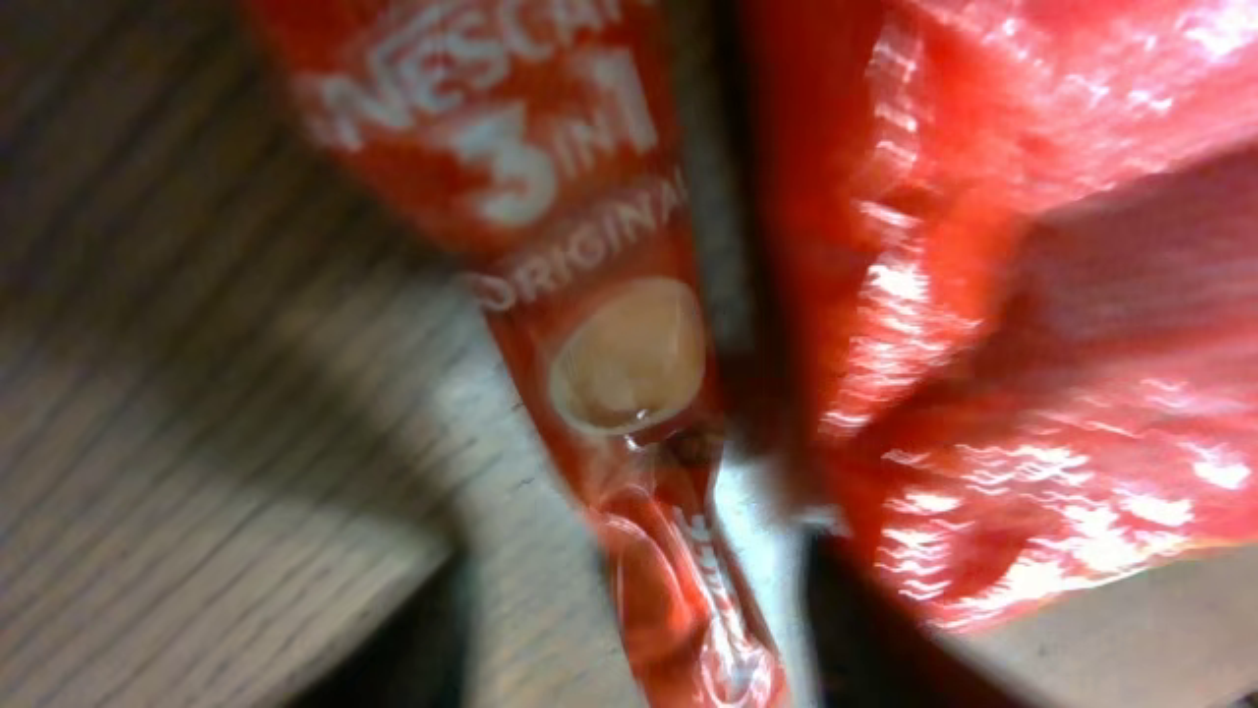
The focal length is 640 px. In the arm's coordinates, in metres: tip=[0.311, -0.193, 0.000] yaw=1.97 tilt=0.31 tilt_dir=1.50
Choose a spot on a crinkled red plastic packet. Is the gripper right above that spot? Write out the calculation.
Crinkled red plastic packet: at (486, 105)
Spot straight below the gripper: (602, 526)
Offset right in the picture ≈ -0.013 m
Offset up in the picture ≈ 0.070 m
Picture right, in the arm's axes = (cos(yaw), sin(yaw)) = (cos(1.97), sin(1.97)) = (-0.389, 0.921)
Picture up, in the arm's axes = (-sin(yaw), cos(yaw)) = (-0.921, -0.389)
Move = offset right × picture right + offset up × picture up = -0.013 × (-0.389, 0.921) + 0.070 × (-0.921, -0.389) = (-0.059, -0.039) m
Target = tip + move = (0.311, -0.193) + (-0.059, -0.039) = (0.252, -0.232) m
Length of the move = √((-0.059)² + (-0.039)²) = 0.071 m
Lined up (within 0.02 m)? 0.071 ≥ 0.02, so no
